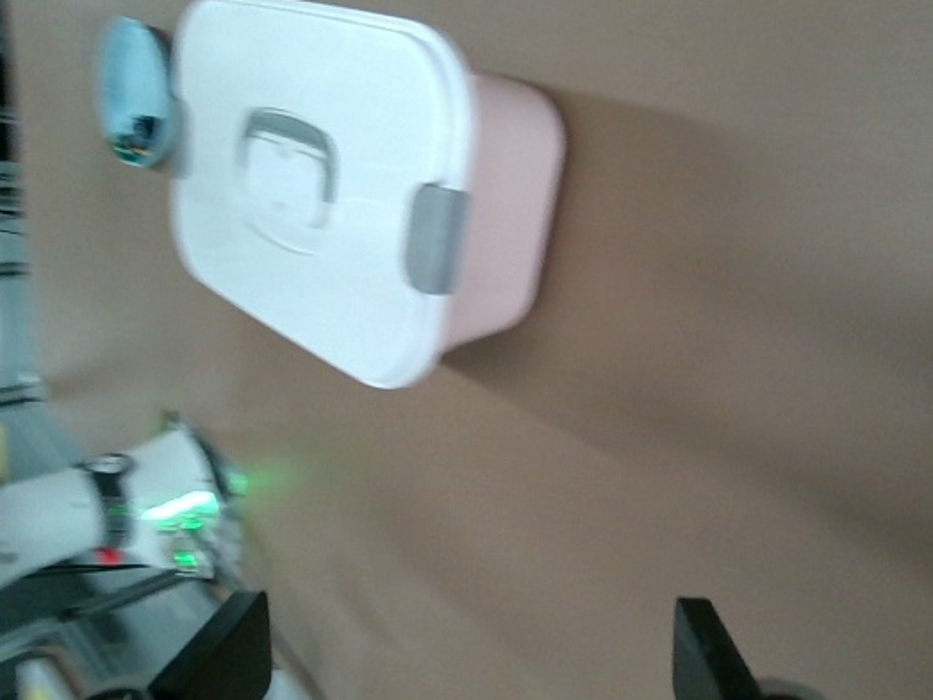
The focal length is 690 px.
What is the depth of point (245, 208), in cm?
53.9
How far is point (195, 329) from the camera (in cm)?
95.1
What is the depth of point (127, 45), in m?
0.900
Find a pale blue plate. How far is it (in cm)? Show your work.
Position in the image: (131, 88)
Opposite edges: (122, 16), (148, 166)
Span in pixels = sqrt((148 - 122)^2 + (166 - 16)^2) = 152 px
True span: about 20.1 cm
Depth = focal length * true span / span in pixels = 690 * 20.1 / 152 = 91.2 cm
